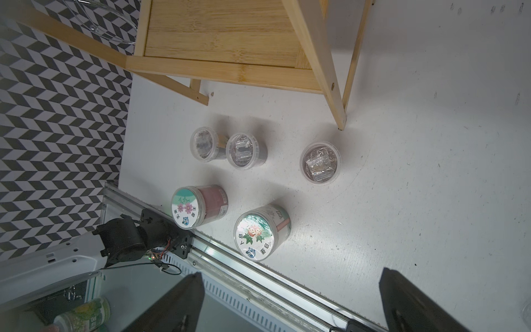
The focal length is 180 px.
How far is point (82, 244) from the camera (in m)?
0.364
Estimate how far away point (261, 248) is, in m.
0.317
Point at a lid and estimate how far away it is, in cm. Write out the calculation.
Location: (255, 234)
Opposite edges: (239, 217), (268, 254)
Size in the image = √((268 − 239)² + (254 − 217)²) = 47 px
Real size ≈ 7.7 cm
Depth = focal length × real size ÷ size in the image = 180 × 7.7 ÷ 47 = 29.5 cm
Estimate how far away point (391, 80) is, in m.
0.317
